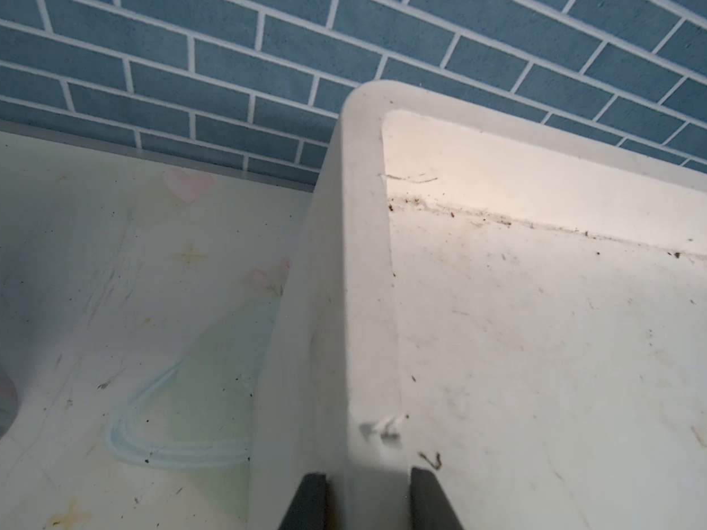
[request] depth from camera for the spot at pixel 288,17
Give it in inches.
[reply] 13.8 inches
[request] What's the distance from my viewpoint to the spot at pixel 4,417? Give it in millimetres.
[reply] 271 millimetres
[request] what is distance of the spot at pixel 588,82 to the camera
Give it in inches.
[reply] 16.0 inches
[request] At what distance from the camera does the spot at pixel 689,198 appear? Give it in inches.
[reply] 6.5 inches
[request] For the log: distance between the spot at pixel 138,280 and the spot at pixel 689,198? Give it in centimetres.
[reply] 40.3 centimetres
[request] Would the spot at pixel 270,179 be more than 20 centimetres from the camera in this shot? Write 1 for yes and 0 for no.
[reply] 1
